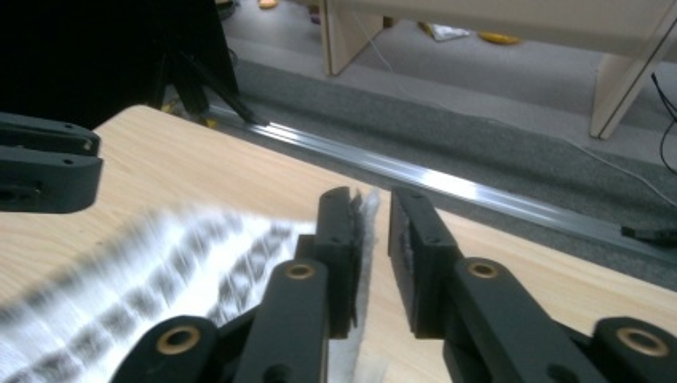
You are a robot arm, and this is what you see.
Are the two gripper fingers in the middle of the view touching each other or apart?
They are apart, with a gap between their tips.
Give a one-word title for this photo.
Gripper
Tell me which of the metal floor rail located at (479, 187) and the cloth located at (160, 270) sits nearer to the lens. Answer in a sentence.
In the depth comparison of the metal floor rail located at (479, 187) and the cloth located at (160, 270), the closer one is the cloth.
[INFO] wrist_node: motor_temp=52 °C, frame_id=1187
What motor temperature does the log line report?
The log line reports a motor temperature of 52 °C.
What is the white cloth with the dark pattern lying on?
It is lying on a light wooden tabletop.
